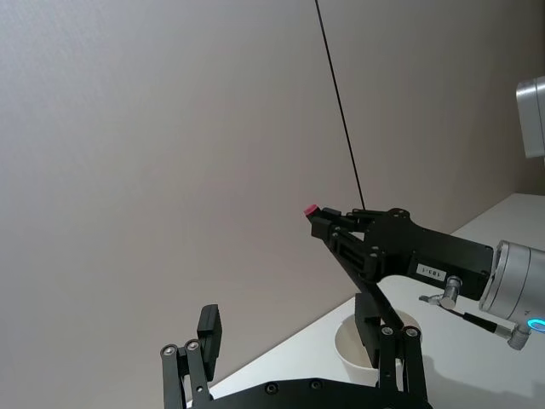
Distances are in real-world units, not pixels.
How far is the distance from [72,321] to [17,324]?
52 millimetres

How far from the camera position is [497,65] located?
653 mm

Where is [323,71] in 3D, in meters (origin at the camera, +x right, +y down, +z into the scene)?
(0.072, -0.187, 0.489)

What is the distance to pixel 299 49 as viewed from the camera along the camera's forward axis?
46.8 centimetres

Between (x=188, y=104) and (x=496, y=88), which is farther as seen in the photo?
(x=496, y=88)

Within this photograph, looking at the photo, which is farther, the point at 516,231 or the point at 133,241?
the point at 516,231

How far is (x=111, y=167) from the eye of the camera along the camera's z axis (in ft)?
1.26

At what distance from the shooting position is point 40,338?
375 mm

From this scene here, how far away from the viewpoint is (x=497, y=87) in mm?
662

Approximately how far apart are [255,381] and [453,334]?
0.911 feet

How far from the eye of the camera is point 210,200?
1.455 ft

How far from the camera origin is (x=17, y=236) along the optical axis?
0.35 metres

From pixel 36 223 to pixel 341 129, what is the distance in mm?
415

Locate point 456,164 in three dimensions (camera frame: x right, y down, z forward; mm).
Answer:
(354, -68, 646)

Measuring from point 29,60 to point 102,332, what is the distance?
0.31m

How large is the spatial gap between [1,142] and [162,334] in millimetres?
288

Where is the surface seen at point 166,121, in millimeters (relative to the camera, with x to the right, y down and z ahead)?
(-130, -94, 404)

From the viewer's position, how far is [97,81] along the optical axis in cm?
36.5

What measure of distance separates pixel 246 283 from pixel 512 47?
2.264 ft

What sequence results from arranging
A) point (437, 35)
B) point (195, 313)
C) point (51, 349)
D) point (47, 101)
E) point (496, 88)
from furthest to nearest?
point (496, 88) > point (437, 35) > point (195, 313) > point (51, 349) > point (47, 101)

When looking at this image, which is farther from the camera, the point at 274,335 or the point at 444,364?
the point at 274,335

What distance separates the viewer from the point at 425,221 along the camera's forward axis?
632 mm

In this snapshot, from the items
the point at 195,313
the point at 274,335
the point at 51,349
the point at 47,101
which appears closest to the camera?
the point at 47,101
